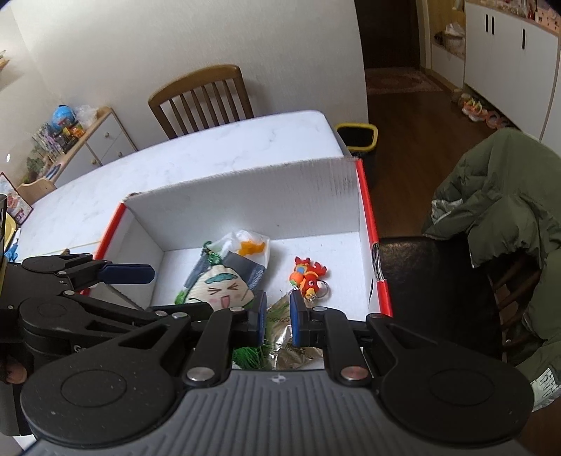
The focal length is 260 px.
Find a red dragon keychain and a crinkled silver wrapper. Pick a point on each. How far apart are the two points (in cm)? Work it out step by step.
Red dragon keychain: at (306, 274), depth ≈ 26.7 cm
Crinkled silver wrapper: at (283, 356), depth ≈ 19.5 cm
Gap in the image plane ≈ 6.2 cm
Depth gap = 26.7 - 19.5 = 7.2 cm
Total distance = √(gap in the image plane² + depth gap²) = √(6.2² + 7.2²) = 9.5 cm
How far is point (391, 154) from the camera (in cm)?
146.1
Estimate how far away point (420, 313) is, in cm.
49.6
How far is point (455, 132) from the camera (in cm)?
146.7
